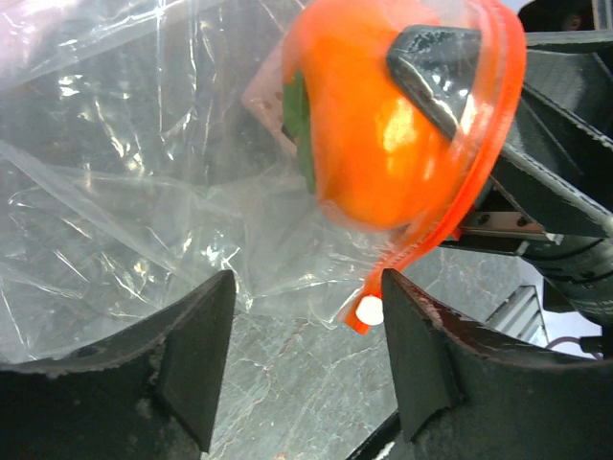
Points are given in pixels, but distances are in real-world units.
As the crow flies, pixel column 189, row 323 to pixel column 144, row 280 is 13.6 centimeters.
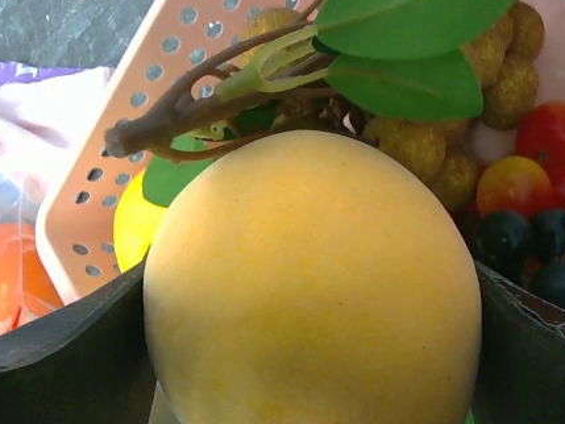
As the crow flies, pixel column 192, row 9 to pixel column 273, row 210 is 15.6 centimeters.
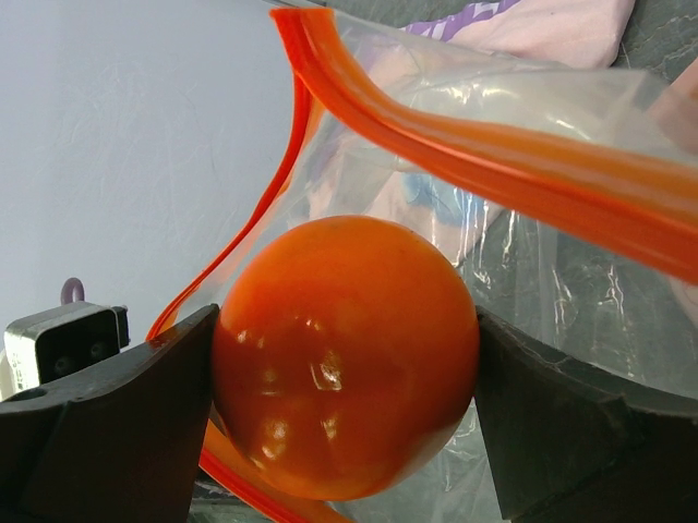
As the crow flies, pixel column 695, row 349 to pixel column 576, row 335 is 5.3 centimeters.
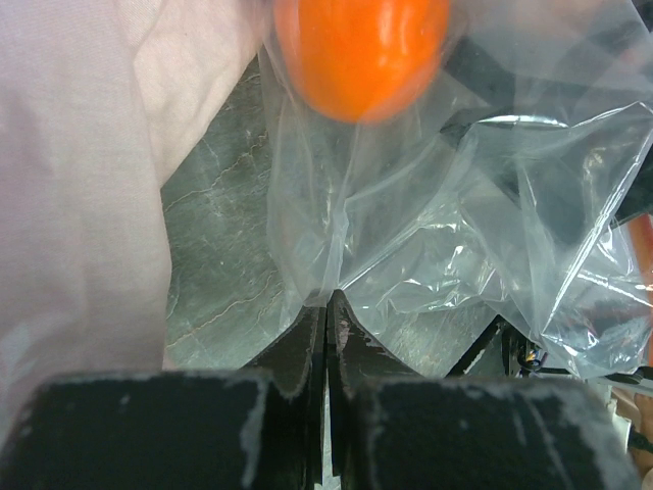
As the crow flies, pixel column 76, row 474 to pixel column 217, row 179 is 13.9 centimeters.
